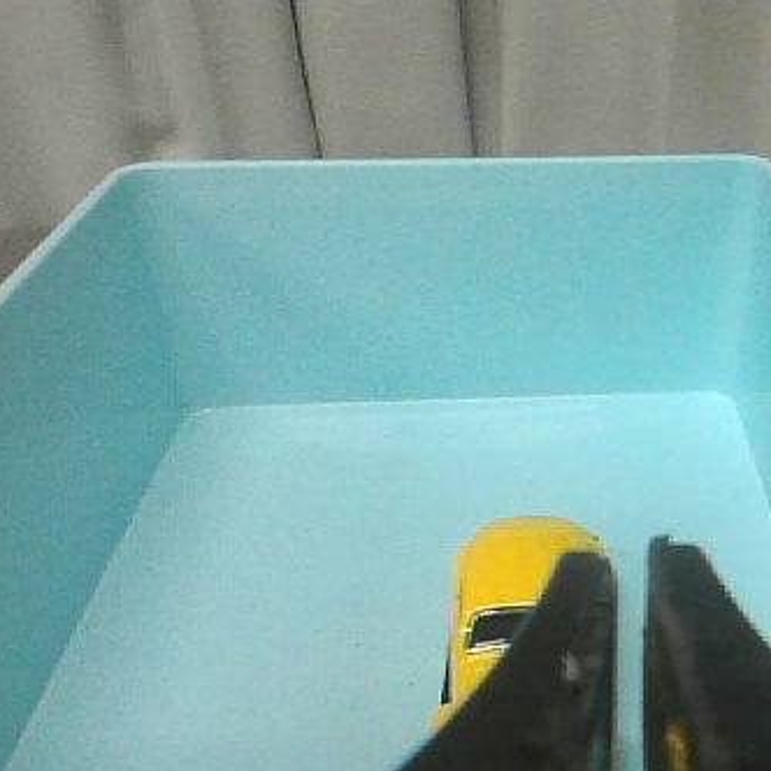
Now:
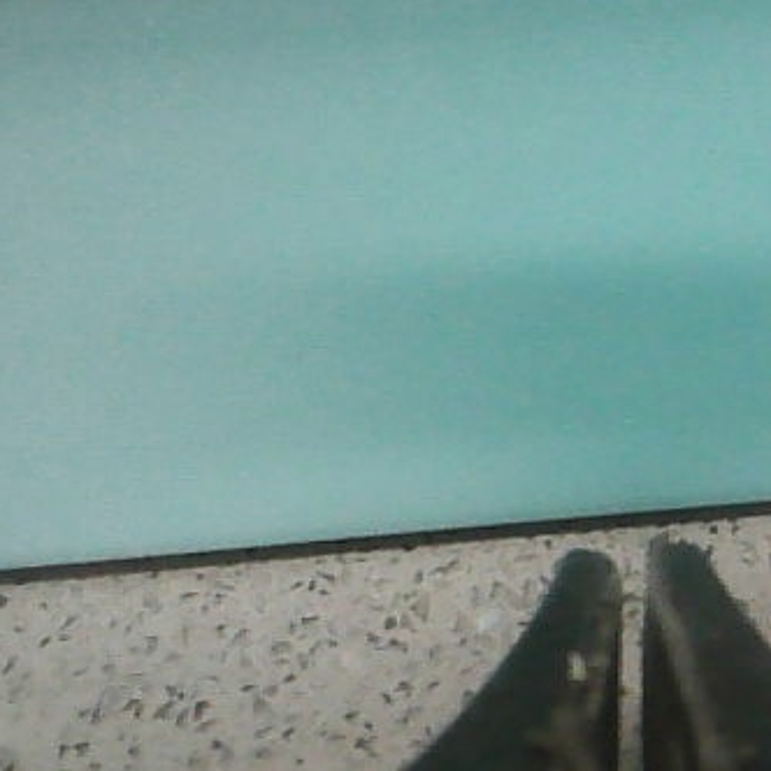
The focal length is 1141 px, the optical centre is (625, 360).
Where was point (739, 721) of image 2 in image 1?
on the gripper
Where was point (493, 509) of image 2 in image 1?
out of view
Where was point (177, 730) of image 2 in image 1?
out of view
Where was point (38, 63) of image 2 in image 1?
out of view
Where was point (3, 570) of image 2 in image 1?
out of view
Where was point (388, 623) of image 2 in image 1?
out of view
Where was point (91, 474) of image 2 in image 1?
out of view
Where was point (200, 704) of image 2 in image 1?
out of view
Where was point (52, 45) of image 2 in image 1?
out of view
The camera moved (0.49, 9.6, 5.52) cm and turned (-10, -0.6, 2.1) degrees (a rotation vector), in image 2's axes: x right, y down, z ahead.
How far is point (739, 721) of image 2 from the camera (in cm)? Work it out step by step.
In image 1: it moves with the camera, so can't triangulate
Depth ≈ 7.9 cm
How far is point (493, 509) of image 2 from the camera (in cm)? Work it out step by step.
In image 1: out of view, so can't triangulate
Depth ≈ 17.0 cm
